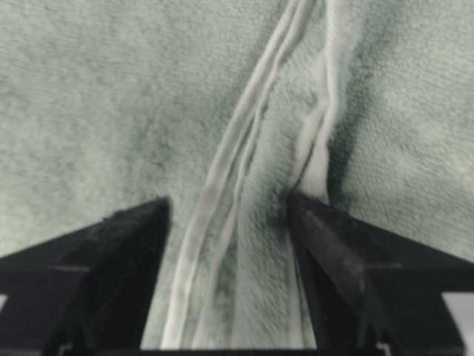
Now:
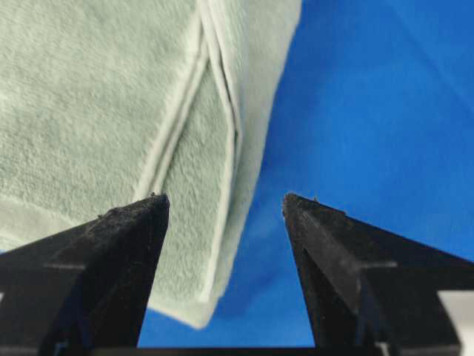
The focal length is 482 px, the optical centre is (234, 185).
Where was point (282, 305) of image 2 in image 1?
out of view
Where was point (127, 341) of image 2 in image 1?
on the gripper
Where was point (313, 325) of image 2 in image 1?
on the gripper
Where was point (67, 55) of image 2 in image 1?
out of view
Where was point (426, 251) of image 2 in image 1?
on the gripper
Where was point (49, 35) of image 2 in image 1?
out of view
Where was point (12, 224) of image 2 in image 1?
out of view
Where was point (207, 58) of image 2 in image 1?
out of view
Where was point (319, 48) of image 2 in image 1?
out of view
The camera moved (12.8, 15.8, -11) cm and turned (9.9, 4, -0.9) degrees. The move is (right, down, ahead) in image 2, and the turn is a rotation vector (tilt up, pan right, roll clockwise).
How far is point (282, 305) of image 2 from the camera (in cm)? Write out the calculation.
Match in image 1: out of view, so can't triangulate
Depth by eye ≈ 29.0 cm
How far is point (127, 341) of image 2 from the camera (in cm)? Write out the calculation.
Match in image 1: it moves with the camera, so can't triangulate
Depth by eye ≈ 11.5 cm
